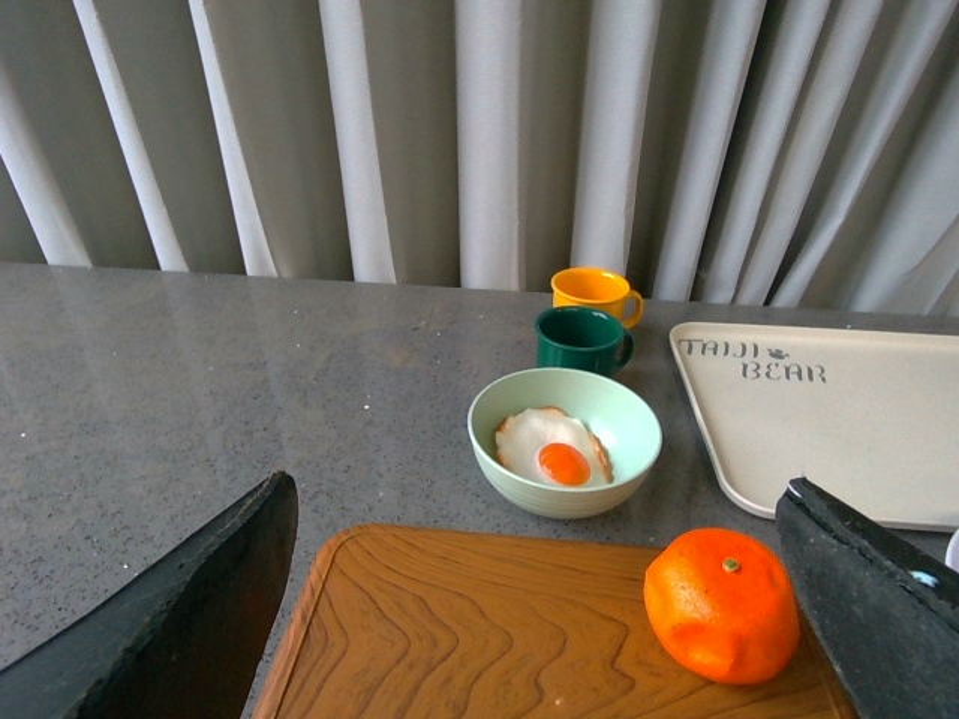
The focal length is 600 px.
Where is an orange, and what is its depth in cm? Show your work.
Location: (717, 590)
Edge pixels: (722, 529), (722, 682)
Span in the image = 682 − 529 = 153 px
Real span ≈ 7.1 cm
Depth = focal length × real span ÷ span in the image = 600 × 7.1 ÷ 153 = 27.8 cm
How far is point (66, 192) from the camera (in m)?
0.694
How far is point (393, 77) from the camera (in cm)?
58.2
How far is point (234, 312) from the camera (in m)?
0.649
